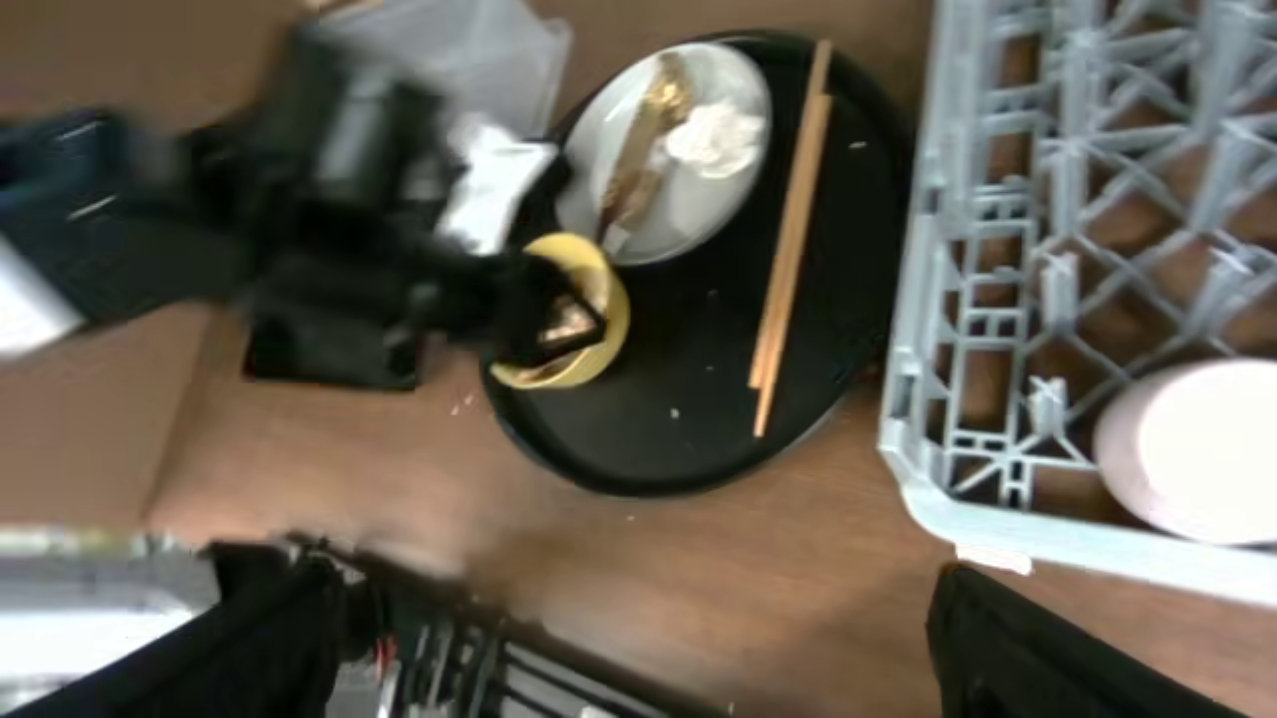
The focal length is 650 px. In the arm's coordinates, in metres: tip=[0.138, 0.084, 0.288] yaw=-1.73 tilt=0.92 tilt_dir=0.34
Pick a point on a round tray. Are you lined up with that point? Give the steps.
Round tray: at (645, 435)
Where the gripper would land if lowered vertically: (940, 590)
Gap right in the picture ≈ -0.180 m
Gap up in the picture ≈ 0.103 m
Picture right, in the arm's axes = (cos(yaw), sin(yaw)) = (cos(-1.73), sin(-1.73)) = (-0.159, -0.987)
Picture up, in the arm's axes = (-sin(yaw), cos(yaw)) = (0.987, -0.159)
Move = gap right × picture right + gap up × picture up = -0.180 × (-0.159, -0.987) + 0.103 × (0.987, -0.159) = (0.130, 0.161) m
New position = tip + move = (0.138, 0.084) + (0.130, 0.161) = (0.268, 0.245) m
Length of the move = √(0.130² + 0.161²) = 0.207 m
Lined up (within 0.02 m)? 0.207 ≥ 0.02, so no
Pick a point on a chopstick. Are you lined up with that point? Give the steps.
Chopstick: at (801, 196)
Where the gripper would land if lowered vertically: (940, 590)
Gap right in the picture ≈ -0.049 m
Gap up in the picture ≈ 0.247 m
Picture right, in the arm's axes = (cos(yaw), sin(yaw)) = (cos(-1.73), sin(-1.73)) = (-0.159, -0.987)
Picture up, in the arm's axes = (-sin(yaw), cos(yaw)) = (0.987, -0.159)
Move = gap right × picture right + gap up × picture up = -0.049 × (-0.159, -0.987) + 0.247 × (0.987, -0.159) = (0.252, 0.009) m
New position = tip + move = (0.138, 0.084) + (0.252, 0.009) = (0.390, 0.093) m
Length of the move = √(0.252² + 0.009²) = 0.252 m
Lined up (within 0.02 m)? 0.252 ≥ 0.02, so no
